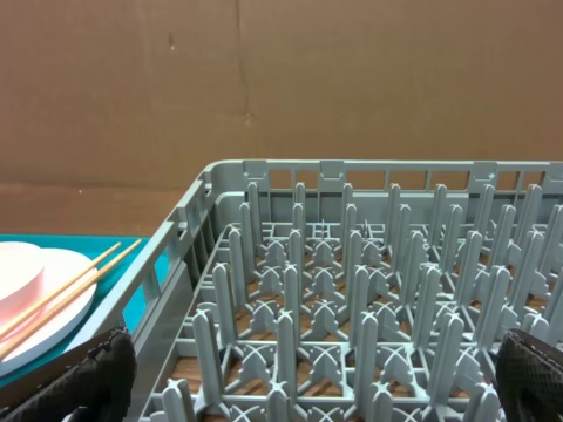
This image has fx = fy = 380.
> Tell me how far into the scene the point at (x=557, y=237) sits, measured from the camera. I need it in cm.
The depth is 40.2 centimeters.
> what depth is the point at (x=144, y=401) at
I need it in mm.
Estimated at 267 millimeters.
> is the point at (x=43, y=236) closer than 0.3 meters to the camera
nope
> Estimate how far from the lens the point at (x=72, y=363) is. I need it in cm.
7.7 centimeters or so.
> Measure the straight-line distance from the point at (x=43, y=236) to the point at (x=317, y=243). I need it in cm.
The distance is about 36.7 centimeters.
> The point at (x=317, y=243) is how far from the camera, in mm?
It's roughly 448 millimeters from the lens.
